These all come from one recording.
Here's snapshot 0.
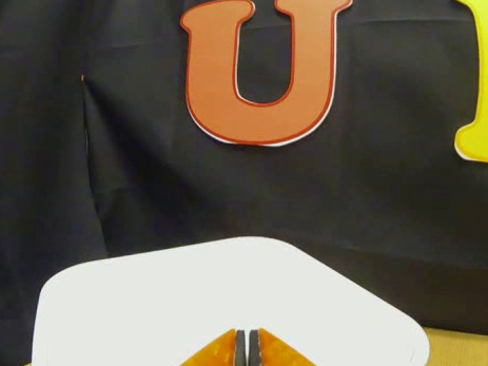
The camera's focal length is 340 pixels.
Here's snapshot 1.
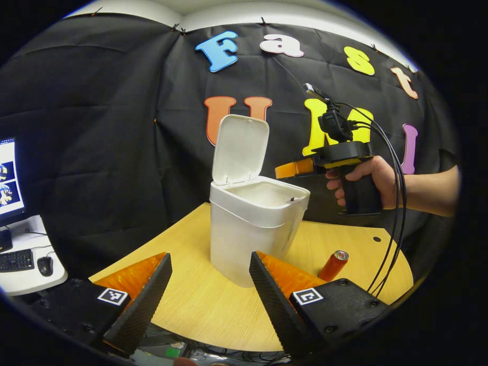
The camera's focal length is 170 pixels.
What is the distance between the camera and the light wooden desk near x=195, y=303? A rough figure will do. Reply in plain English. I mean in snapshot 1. As far as I can tell, the light wooden desk near x=195, y=303 is 29cm from the camera.
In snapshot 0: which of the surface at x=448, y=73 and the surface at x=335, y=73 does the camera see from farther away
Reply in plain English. Of the surface at x=448, y=73 and the surface at x=335, y=73, the more remote from the camera is the surface at x=335, y=73.
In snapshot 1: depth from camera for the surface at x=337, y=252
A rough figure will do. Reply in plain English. The z-distance from the camera to the surface at x=337, y=252 is 41cm.
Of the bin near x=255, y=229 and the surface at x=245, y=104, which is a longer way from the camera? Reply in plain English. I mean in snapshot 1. Given the bin near x=255, y=229 and the surface at x=245, y=104, the farther one from the lens is the surface at x=245, y=104.
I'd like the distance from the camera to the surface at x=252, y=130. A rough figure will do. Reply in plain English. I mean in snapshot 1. The surface at x=252, y=130 is at a depth of 43cm.
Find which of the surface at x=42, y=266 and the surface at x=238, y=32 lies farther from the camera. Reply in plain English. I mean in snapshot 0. Between the surface at x=42, y=266 and the surface at x=238, y=32, the greater distance from the camera belongs to the surface at x=42, y=266.
